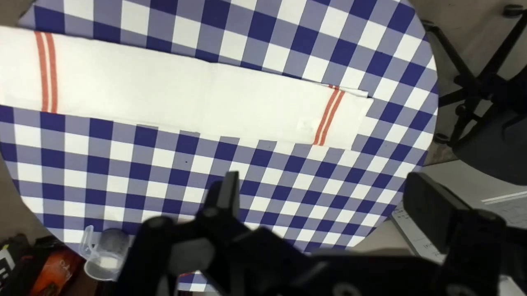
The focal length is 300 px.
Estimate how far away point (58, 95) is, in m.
0.533
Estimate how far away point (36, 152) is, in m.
0.584
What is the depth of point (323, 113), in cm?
63.6
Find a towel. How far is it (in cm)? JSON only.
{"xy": [70, 75], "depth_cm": 51.8}
